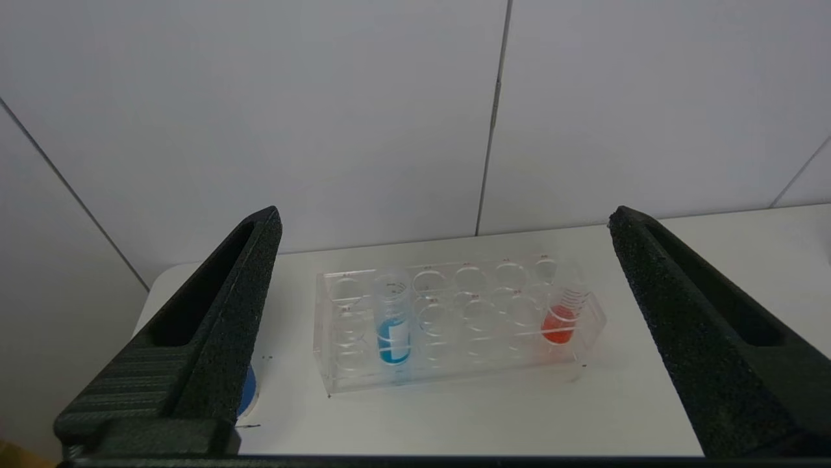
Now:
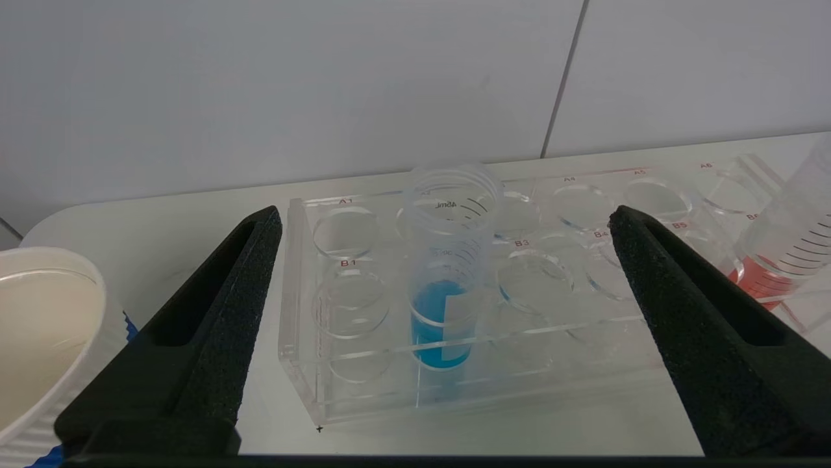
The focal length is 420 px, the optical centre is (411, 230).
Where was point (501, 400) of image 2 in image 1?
[431, 385]
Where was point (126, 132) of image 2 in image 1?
[219, 223]
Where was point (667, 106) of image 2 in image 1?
[554, 204]
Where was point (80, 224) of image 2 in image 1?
[185, 275]
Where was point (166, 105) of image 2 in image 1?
[244, 210]
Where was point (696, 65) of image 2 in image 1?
[566, 183]
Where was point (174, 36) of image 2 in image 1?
[254, 178]
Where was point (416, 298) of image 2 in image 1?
[378, 327]
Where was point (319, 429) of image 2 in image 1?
[329, 396]
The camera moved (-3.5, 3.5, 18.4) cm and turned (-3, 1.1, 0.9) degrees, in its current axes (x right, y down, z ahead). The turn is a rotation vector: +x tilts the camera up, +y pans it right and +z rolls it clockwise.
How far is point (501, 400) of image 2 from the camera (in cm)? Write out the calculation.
Match in image 1: (431, 385)
Lens distortion: small
With the camera's turn undone = (431, 385) rotated by (3, -1.1, -0.9) degrees = (425, 360)
Parallax in x = 425 - 501 = -76 px
Pixels from centre = 425 - 411 = 14 px
Depth = (focal length * move right - pixels from centre * move ahead) / parallax = (420 * (-3.5) - 14 * 18.4) / (-76) = (-1470 - 257.6) / (-76) = -1727.6 / (-76) = 22.7 cm
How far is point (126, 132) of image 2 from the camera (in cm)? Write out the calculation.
Match in image 1: (219, 223)
Lens distortion: small
With the camera's turn undone = (219, 223) rotated by (3, -1.1, -0.9) degrees = (208, 204)
Parallax in x = 208 - 126 = 82 px
Pixels from centre = 208 - 411 = -203 px
Depth = (focal length * move right - pixels from centre * move ahead) / parallax = (420 * (-3.5) - (-203) * 18.4) / 82 = (-1470 - (-3735.2)) / 82 = 2265.2 / 82 = 27.6 cm
